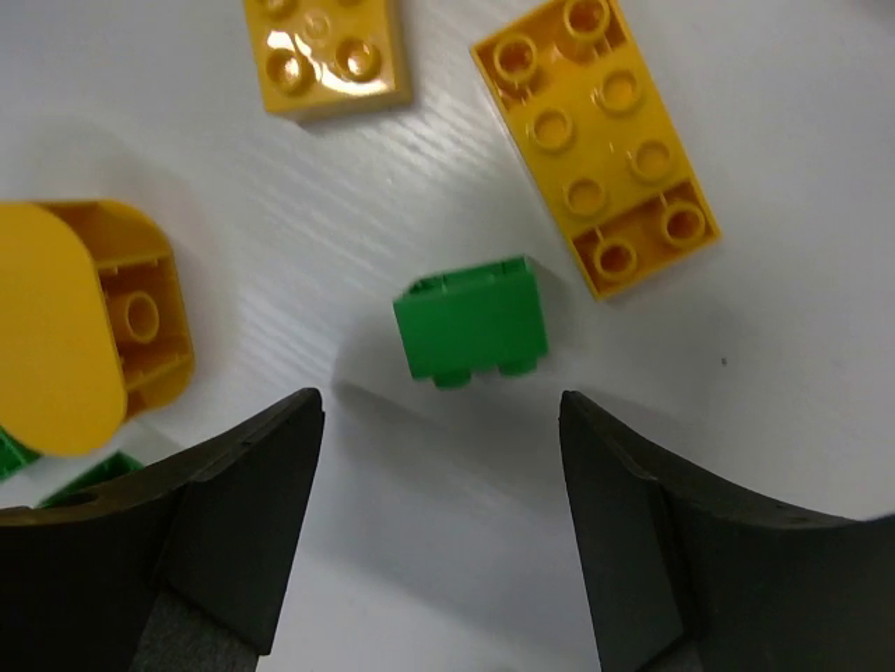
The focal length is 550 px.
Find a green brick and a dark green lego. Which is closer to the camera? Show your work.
Green brick: pixel (17, 455), depth ~ 14.8 cm
Dark green lego: pixel (467, 321), depth ~ 11.9 cm
Comparison: 11.9 < 14.8
Closer: dark green lego
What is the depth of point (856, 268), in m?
0.14
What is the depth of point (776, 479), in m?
0.15
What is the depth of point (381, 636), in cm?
18.0
